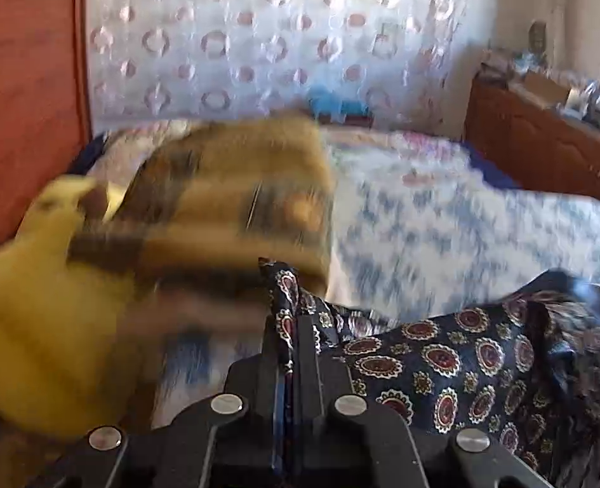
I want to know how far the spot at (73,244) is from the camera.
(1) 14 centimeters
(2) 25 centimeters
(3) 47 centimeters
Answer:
2
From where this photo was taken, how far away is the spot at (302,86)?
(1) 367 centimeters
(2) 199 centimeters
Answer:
2
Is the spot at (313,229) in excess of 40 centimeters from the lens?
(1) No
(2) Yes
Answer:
1
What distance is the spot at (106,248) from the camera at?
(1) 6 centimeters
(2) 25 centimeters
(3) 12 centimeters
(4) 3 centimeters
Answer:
2
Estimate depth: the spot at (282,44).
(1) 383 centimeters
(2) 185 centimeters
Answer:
2
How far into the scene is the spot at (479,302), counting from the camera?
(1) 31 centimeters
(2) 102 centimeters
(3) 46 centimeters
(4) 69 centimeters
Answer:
1
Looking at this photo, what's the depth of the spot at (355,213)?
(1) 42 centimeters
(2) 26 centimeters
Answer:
1
